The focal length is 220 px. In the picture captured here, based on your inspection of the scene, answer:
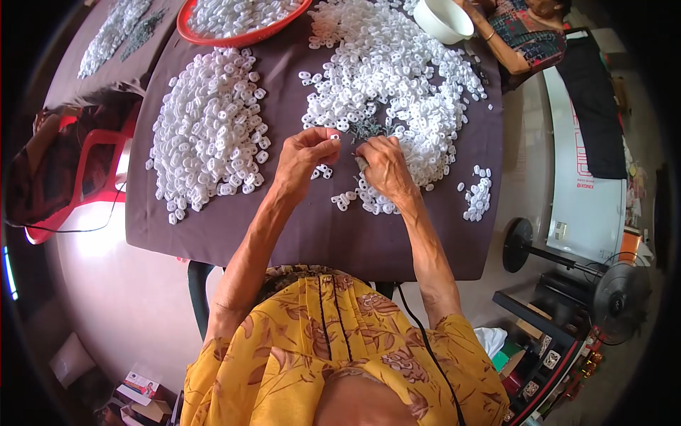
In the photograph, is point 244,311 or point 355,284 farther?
point 355,284

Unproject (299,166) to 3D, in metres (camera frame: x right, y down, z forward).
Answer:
(-0.050, -0.068, 0.271)

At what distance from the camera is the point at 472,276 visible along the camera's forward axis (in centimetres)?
50.4

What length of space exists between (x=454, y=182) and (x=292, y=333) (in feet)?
1.45

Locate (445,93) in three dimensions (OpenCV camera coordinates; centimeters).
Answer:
(24.4, -28.5, 39.1)

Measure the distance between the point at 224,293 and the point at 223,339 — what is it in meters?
0.08

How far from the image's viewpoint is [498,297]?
3.857 feet

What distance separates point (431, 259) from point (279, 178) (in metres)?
0.27

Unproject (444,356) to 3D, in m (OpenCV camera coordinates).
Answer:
(0.133, 0.173, 0.209)

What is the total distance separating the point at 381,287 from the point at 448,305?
0.617 ft

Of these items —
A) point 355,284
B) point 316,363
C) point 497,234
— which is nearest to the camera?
point 316,363

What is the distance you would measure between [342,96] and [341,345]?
38.8cm

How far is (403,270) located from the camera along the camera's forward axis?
0.44m

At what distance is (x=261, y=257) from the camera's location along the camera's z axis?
304mm

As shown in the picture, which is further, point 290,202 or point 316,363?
point 290,202

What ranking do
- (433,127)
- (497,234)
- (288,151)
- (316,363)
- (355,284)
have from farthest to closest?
1. (497,234)
2. (433,127)
3. (355,284)
4. (288,151)
5. (316,363)

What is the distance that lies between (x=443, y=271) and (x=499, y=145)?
16.40 inches

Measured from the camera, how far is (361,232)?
16.17 inches

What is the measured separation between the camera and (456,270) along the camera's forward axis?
1.657ft

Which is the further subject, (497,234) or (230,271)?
(497,234)

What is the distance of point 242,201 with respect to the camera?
1.154ft

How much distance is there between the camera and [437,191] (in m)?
0.45

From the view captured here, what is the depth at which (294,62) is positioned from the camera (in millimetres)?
328
